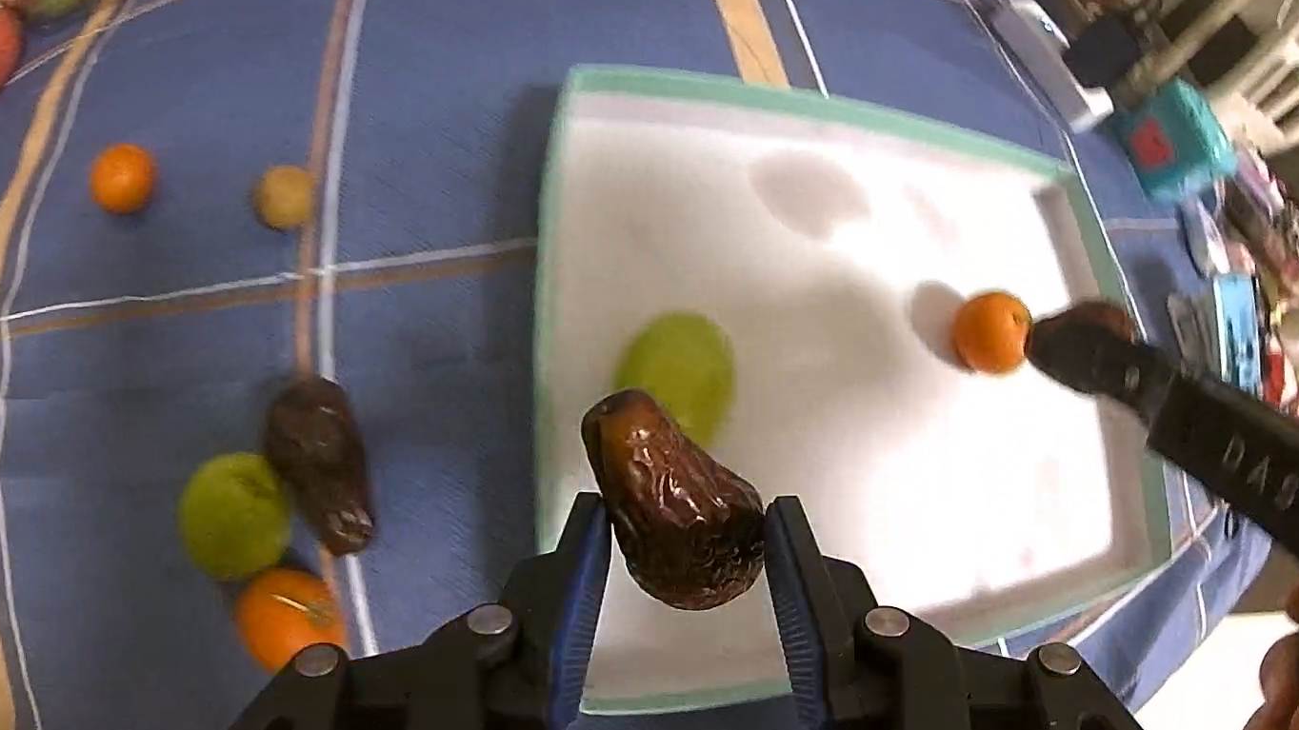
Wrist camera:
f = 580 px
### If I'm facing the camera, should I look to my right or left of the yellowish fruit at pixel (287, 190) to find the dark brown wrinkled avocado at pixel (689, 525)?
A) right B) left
B

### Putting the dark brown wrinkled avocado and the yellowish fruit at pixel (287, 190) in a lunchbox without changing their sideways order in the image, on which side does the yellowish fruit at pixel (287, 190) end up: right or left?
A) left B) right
A

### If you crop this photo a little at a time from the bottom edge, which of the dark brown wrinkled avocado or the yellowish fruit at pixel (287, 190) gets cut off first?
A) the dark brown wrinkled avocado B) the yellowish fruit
A

